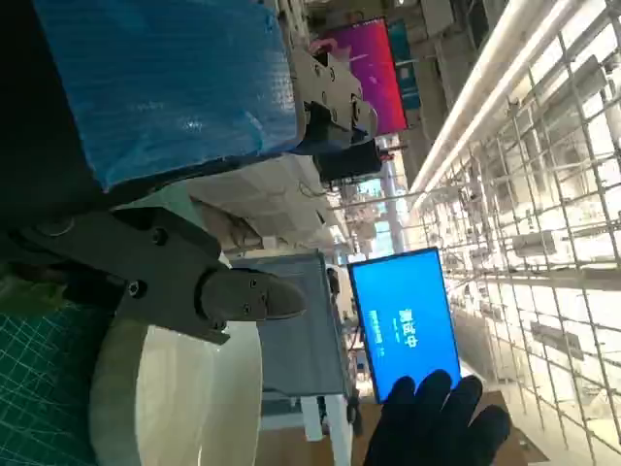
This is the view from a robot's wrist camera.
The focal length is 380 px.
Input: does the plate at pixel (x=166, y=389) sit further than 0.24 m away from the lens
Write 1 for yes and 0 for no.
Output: 1
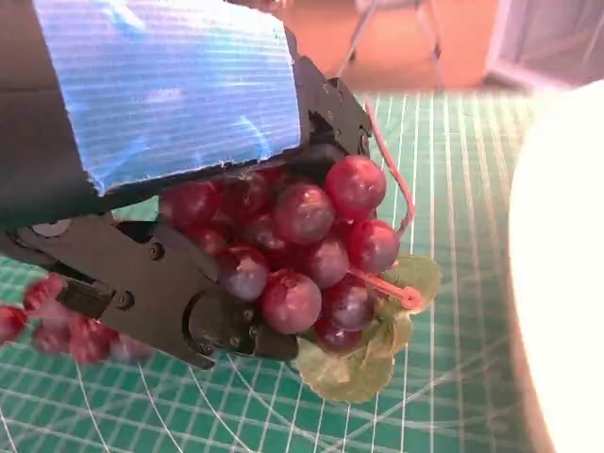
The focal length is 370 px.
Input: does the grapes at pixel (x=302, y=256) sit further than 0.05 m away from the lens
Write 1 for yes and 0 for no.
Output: 1
